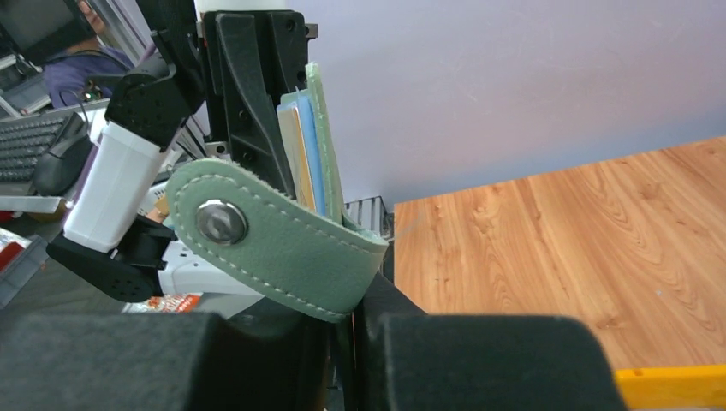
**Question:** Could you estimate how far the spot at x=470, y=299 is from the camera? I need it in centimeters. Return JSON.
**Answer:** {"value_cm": 55.5}

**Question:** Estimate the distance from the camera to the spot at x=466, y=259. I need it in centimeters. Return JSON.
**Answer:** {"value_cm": 61.3}

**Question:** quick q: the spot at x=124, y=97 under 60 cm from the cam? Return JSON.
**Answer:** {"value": true}

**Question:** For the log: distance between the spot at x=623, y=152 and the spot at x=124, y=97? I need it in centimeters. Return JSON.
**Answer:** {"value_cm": 80.2}

